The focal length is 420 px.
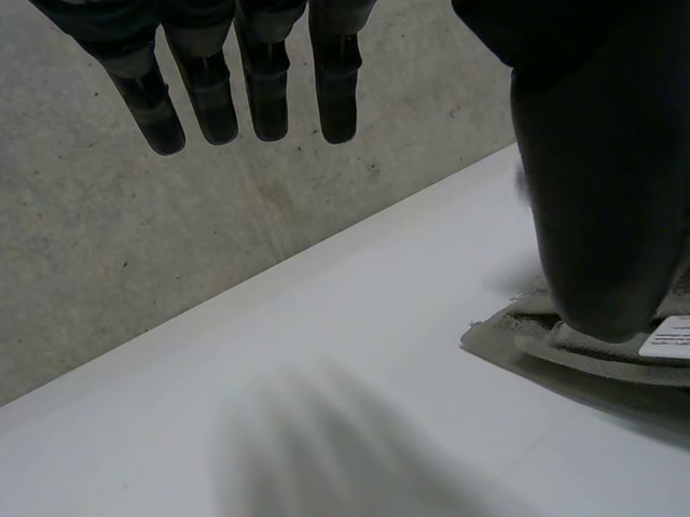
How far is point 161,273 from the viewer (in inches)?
24.10

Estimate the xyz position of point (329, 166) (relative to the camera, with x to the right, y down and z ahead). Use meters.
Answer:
(-0.028, -0.160, 0.705)

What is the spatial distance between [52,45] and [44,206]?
0.662 feet

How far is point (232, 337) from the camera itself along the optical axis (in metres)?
0.438

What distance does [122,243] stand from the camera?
1.923 feet

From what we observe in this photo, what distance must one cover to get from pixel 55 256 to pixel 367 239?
41.9 cm

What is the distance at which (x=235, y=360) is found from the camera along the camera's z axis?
0.376 meters

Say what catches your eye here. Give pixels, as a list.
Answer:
- label [668,340]

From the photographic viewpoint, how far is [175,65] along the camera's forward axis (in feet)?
1.932

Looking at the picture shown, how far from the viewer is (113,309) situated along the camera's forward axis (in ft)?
1.938

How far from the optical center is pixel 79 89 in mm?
544

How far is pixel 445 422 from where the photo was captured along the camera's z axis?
21.4 cm

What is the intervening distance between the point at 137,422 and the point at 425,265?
0.294 meters

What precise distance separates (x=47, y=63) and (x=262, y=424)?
0.544 metres

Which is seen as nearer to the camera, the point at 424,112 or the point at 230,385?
the point at 230,385

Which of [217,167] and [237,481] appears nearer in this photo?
[237,481]

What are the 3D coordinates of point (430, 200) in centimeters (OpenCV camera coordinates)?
(13.7, -9.9, 68.4)

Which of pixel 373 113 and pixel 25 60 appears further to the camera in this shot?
pixel 373 113
